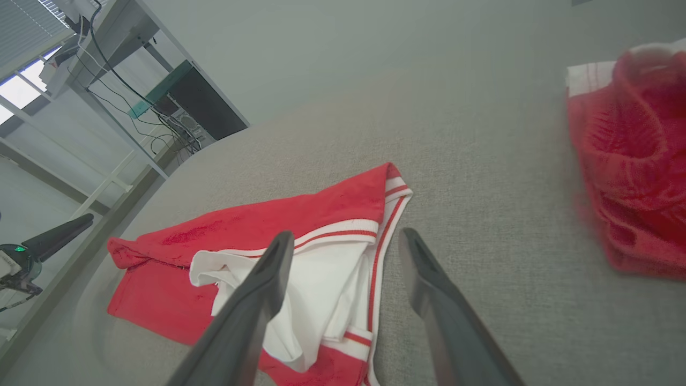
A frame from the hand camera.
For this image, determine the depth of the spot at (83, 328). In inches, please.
In this image, the depth of the spot at (83, 328) is roughly 17.2 inches.

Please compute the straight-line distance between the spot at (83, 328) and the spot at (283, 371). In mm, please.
The 3D distance between the spot at (83, 328) and the spot at (283, 371) comes to 492 millimetres.

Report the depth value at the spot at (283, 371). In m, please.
The spot at (283, 371) has a depth from the camera of 0.177 metres.

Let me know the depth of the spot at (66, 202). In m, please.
The camera sees the spot at (66, 202) at a depth of 1.640 metres.

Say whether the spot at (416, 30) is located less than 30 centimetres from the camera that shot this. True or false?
False.

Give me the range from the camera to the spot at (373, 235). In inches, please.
The camera is separated from the spot at (373, 235) by 7.4 inches.

